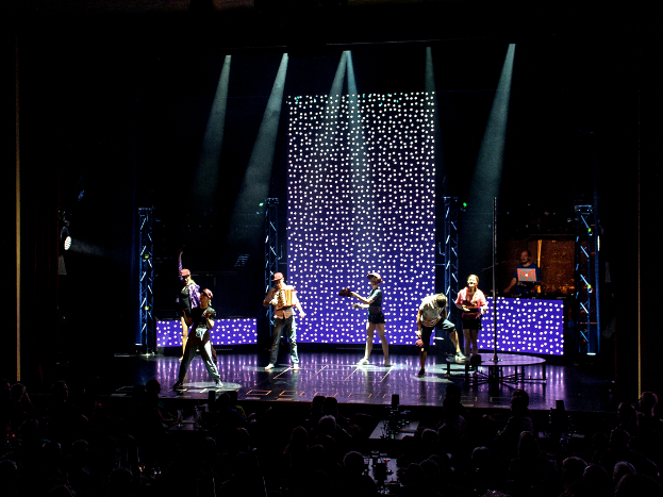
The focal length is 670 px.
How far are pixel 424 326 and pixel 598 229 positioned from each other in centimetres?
438

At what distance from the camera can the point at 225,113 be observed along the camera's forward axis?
1649 centimetres

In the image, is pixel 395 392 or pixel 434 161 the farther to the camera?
pixel 434 161

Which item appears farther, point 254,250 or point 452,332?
point 254,250

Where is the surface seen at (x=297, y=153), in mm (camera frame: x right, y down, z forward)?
(-760, -2113, 15032)

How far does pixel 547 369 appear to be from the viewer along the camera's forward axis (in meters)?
12.3

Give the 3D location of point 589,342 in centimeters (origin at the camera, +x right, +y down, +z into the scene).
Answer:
(499, 181, 1304)

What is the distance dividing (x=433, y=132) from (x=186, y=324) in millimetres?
6509

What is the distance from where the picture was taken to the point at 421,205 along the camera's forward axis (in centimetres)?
1451

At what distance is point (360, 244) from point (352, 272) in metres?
0.65

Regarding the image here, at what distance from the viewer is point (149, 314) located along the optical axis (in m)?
14.5

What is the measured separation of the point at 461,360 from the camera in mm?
10655

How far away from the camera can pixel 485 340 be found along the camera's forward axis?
1381cm

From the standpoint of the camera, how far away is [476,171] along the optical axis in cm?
1606

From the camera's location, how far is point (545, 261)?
54.0 ft

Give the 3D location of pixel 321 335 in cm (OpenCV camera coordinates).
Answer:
(-21, 192, 1482)

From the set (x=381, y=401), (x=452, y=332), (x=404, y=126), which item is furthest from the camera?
(x=404, y=126)

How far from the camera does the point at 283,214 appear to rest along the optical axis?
15899mm

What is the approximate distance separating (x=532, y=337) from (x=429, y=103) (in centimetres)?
531

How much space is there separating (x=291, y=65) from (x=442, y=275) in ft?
19.9

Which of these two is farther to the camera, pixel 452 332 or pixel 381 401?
pixel 452 332

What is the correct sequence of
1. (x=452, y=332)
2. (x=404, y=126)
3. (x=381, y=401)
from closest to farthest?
(x=381, y=401) < (x=452, y=332) < (x=404, y=126)

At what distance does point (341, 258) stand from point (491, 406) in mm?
6553
